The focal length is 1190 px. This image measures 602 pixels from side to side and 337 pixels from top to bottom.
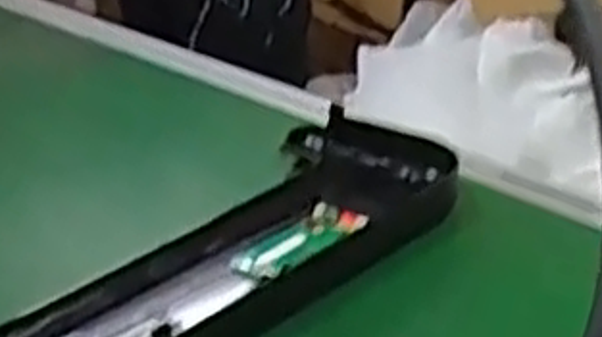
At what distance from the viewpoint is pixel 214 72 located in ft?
6.509

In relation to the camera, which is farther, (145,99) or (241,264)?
(145,99)

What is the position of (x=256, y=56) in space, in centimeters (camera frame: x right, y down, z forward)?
(-7.3, -18.6, 198.5)

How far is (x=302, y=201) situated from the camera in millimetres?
1075

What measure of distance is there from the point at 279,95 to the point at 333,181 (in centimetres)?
95.4

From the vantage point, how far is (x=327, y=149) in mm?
1102

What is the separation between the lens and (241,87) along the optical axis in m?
2.009

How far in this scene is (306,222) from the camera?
0.990 m

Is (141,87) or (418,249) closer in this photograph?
(418,249)

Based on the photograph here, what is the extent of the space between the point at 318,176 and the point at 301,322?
0.944 feet

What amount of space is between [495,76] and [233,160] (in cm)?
47.9

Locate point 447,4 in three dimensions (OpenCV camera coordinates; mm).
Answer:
(251, -281, 2028)

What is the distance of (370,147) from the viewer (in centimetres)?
111.7

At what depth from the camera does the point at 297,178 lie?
1.090 meters

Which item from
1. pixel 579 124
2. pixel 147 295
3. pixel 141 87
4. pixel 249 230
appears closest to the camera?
pixel 147 295

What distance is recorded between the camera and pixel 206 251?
0.960 meters

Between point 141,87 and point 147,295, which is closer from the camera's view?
point 147,295

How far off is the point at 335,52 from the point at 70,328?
4.767 ft

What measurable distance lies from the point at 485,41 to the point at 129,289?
1.112 m

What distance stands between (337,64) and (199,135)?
0.387m

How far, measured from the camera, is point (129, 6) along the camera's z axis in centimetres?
205.7

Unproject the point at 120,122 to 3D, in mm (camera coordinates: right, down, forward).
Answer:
(-287, -74, 1908)

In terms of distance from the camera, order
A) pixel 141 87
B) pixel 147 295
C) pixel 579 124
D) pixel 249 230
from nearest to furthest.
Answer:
pixel 147 295, pixel 249 230, pixel 579 124, pixel 141 87
